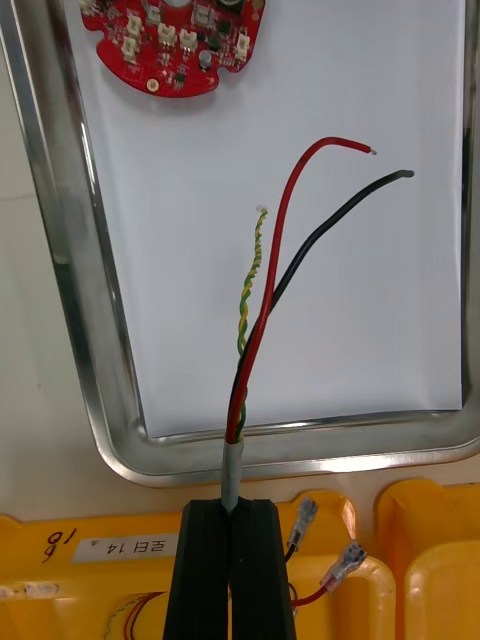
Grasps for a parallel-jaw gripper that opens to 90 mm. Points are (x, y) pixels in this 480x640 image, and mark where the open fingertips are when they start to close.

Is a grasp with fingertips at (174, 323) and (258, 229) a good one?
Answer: No

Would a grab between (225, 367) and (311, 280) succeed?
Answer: Yes

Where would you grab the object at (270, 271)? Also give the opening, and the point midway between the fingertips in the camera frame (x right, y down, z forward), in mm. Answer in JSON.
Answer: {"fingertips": [[259, 288], [282, 332]], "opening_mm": 21, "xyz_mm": [17, -4, 165]}

